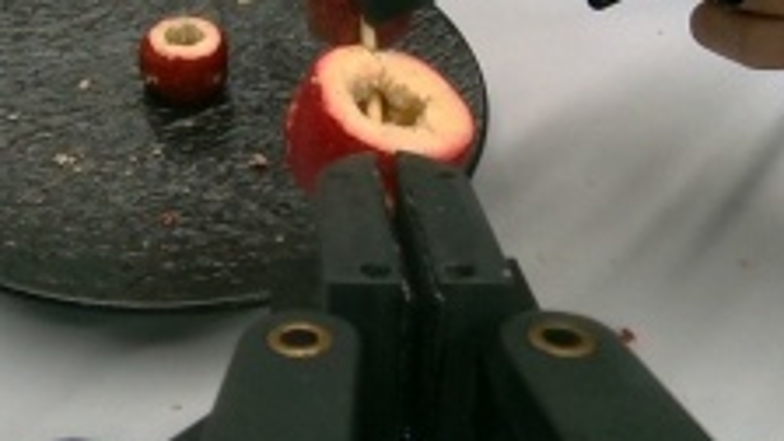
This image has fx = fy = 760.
Length of the straight line joining the fruit at x=180, y=47 and the plate at x=99, y=201? Approx. 2.5 inches
Guess how far the plate is from the lens. Approx. 8.8 inches
Give me the width of the fruit at x=180, y=47, please. Approx. 1.1 inches
